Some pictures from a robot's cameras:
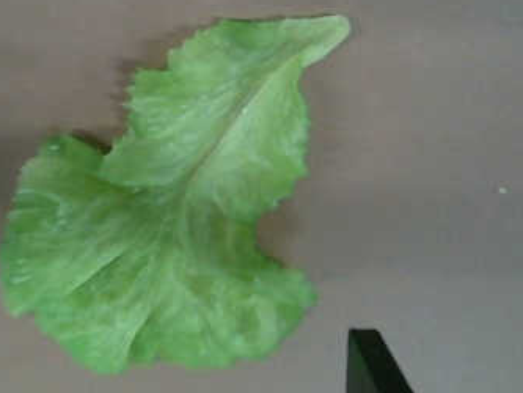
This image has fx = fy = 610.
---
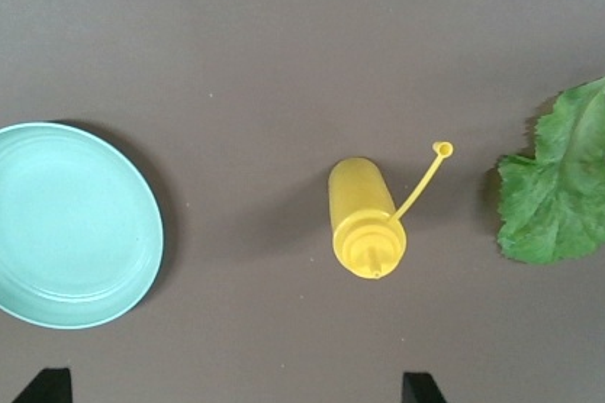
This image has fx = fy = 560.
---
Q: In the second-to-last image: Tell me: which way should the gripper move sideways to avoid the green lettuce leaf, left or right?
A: right
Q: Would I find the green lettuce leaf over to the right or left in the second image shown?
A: right
